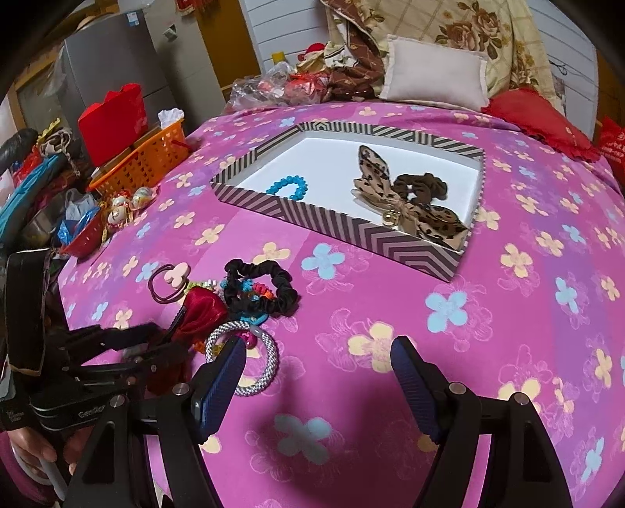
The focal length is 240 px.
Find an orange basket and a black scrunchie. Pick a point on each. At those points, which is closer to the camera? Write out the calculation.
Orange basket: at (144, 168), depth ≈ 44.9 cm
Black scrunchie: at (239, 306), depth ≈ 17.9 cm
Comparison: 17.9 < 44.9
Closer: black scrunchie
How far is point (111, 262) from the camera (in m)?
0.321
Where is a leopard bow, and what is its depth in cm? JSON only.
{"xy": [433, 223], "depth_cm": 18.9}
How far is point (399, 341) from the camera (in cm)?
10.4
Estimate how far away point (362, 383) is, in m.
0.146
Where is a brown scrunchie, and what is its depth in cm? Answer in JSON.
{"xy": [426, 187], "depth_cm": 21.5}
